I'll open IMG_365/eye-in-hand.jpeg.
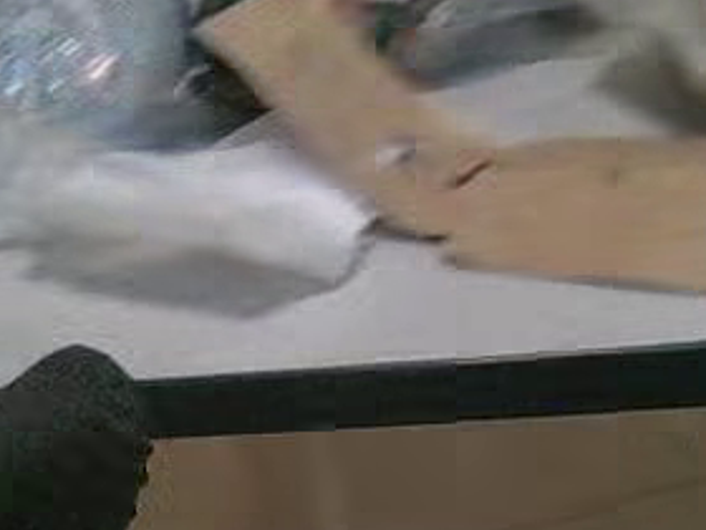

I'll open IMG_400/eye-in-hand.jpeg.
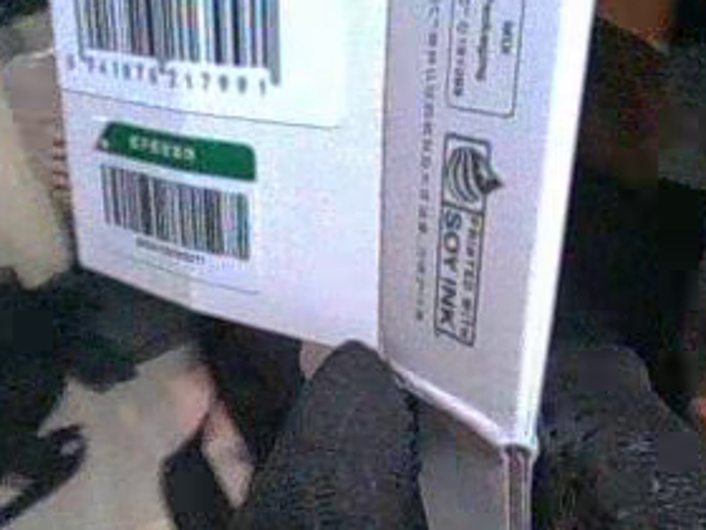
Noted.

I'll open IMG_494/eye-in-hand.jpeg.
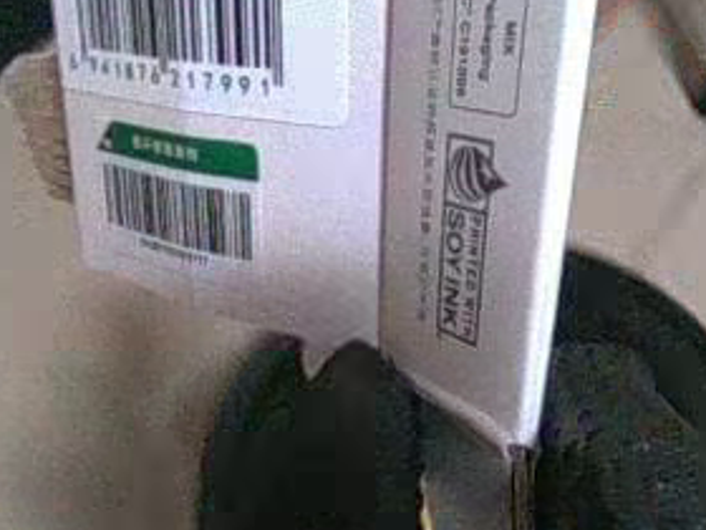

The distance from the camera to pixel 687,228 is 71.4 cm.
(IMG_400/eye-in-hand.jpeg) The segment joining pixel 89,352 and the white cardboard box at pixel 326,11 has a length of 99.6 cm.
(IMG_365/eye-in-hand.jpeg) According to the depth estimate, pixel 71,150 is 24.8 cm from the camera.
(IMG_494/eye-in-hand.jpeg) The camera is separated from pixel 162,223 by 12.3 cm.
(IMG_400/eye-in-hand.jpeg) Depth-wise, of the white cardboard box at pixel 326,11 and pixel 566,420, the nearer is pixel 566,420.
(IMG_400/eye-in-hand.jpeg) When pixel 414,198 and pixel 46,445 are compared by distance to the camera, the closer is pixel 414,198.
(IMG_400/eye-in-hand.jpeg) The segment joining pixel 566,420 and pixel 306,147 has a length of 4.7 cm.
